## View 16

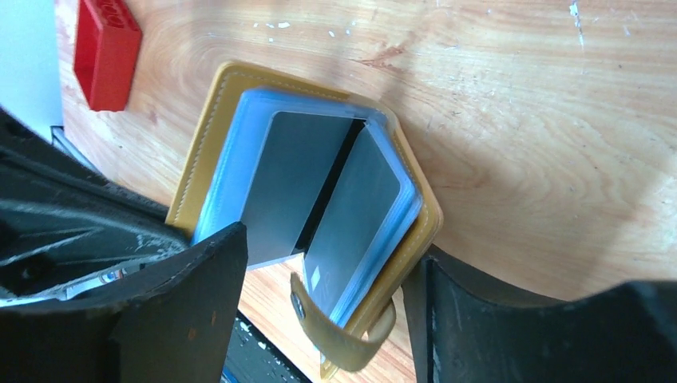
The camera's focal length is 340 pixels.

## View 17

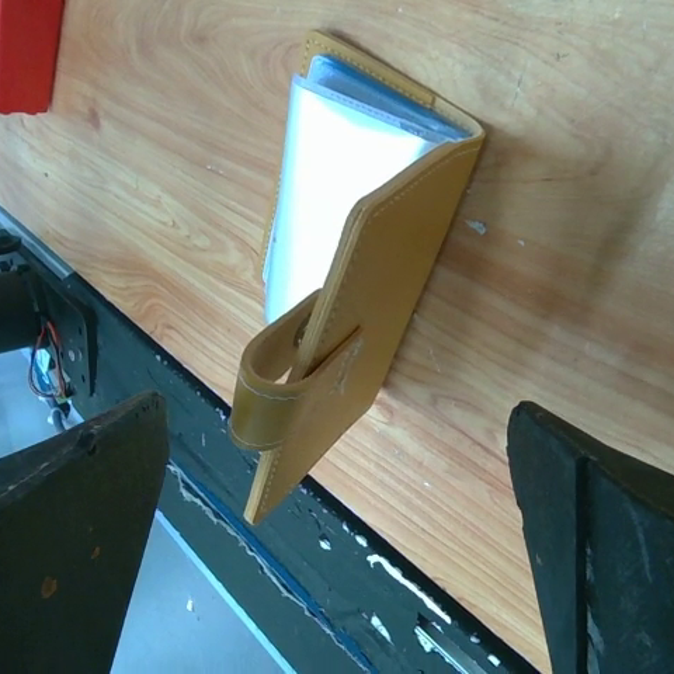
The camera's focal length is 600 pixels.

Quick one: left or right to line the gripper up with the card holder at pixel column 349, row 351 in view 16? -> Right
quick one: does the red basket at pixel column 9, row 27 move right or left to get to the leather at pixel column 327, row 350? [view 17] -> Right
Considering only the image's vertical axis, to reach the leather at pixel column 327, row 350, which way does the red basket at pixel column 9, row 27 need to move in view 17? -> Down
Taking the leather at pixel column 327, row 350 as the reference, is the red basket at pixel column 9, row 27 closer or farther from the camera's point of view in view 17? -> Farther
